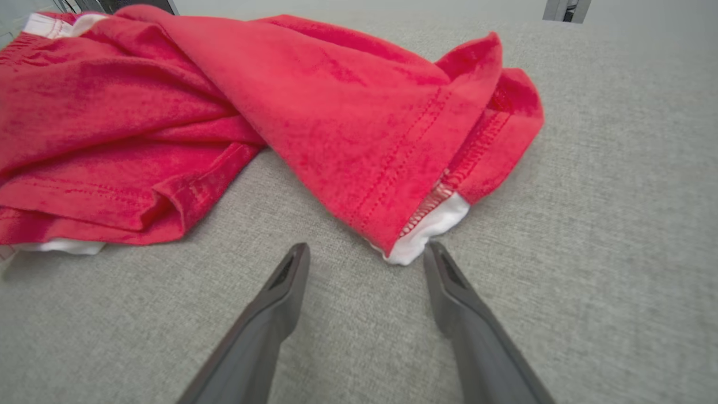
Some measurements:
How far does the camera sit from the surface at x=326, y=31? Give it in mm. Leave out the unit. 164
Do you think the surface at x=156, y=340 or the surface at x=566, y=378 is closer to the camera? surface at x=566, y=378
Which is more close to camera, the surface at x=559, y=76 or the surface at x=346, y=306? surface at x=346, y=306
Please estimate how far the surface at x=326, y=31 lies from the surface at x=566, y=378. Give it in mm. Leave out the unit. 186
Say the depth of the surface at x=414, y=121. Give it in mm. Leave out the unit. 111
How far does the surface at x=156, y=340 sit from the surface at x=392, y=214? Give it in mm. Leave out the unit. 101
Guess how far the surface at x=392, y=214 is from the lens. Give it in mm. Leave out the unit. 102
